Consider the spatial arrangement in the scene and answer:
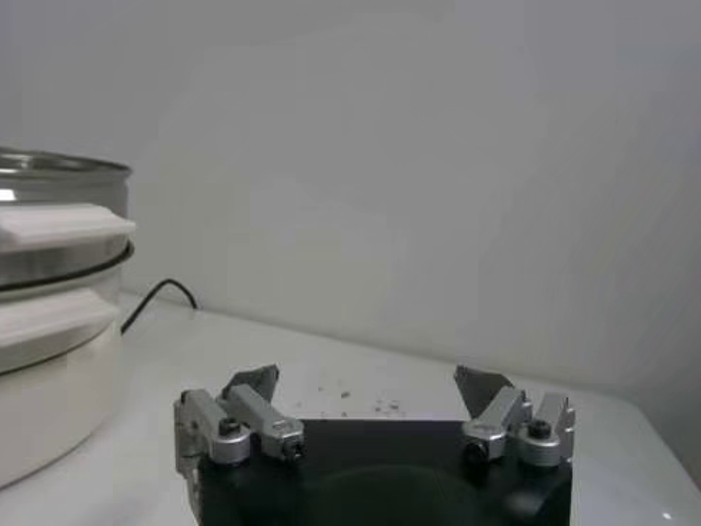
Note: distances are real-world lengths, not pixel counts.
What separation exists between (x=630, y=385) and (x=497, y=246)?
242 mm

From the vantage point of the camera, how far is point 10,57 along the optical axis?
75.5cm

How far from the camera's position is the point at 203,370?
53.6 cm

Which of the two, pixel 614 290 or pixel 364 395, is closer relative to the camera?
pixel 364 395

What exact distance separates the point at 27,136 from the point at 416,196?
646 millimetres

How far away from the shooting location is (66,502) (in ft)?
1.059

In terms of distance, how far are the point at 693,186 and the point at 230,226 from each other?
592 mm

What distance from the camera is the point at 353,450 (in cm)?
15.2

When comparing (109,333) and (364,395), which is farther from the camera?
(364,395)

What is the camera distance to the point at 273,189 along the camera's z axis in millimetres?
675

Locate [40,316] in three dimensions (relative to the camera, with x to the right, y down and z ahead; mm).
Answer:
(-193, 33, 290)

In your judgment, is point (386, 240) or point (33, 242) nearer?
point (33, 242)

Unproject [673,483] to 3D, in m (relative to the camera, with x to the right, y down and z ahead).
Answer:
(0.304, 0.208, 0.442)

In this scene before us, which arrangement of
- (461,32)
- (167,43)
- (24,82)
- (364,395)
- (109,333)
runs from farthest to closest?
(24,82)
(167,43)
(461,32)
(364,395)
(109,333)

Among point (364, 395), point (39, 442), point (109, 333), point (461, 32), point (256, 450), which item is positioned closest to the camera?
point (256, 450)

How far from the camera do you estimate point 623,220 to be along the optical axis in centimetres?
56.6

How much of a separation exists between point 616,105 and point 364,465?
1.832 feet

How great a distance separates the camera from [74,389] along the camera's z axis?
356mm

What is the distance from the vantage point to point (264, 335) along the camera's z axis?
65.7 centimetres

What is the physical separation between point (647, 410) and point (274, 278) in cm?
52.5

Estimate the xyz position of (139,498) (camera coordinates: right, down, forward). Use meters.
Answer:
(-0.152, 0.168, 0.334)

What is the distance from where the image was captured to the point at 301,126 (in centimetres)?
65.0

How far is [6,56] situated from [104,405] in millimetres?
674
